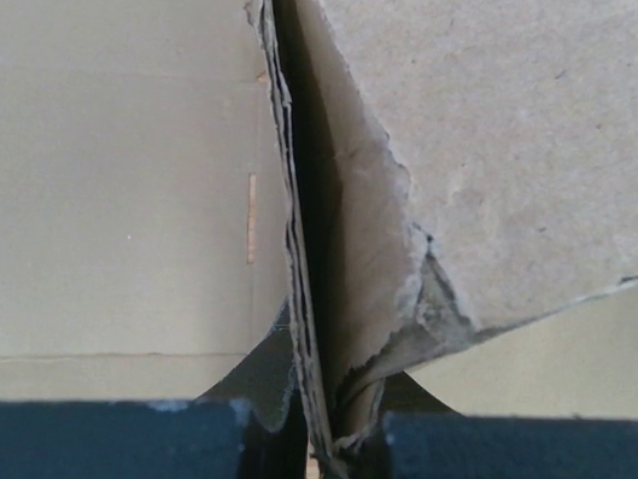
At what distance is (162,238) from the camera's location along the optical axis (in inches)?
13.25

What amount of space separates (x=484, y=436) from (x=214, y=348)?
0.32 metres

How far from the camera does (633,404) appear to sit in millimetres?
371

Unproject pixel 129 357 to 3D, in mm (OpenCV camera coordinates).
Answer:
(-121, 76, 334)

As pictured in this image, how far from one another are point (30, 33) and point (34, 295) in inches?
6.45

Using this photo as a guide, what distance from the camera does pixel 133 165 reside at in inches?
13.15

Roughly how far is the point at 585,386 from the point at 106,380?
1.069 feet

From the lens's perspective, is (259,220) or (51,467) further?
(259,220)

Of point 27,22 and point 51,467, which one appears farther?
point 27,22

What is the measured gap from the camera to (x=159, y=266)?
0.34 meters

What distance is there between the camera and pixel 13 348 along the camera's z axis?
325 mm

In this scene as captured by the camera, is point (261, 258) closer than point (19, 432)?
No

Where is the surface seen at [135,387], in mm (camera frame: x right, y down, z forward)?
(-117, 95, 334)

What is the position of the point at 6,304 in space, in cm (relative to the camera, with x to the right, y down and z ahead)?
(-19.4, 4.1, 32.4)

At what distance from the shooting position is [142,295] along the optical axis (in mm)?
335

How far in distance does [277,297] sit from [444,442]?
315mm

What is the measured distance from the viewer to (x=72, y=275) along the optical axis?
329 mm

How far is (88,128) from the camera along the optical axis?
330mm

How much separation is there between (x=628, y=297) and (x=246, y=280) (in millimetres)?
270

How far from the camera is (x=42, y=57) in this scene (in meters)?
0.33

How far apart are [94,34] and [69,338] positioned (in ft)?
0.63
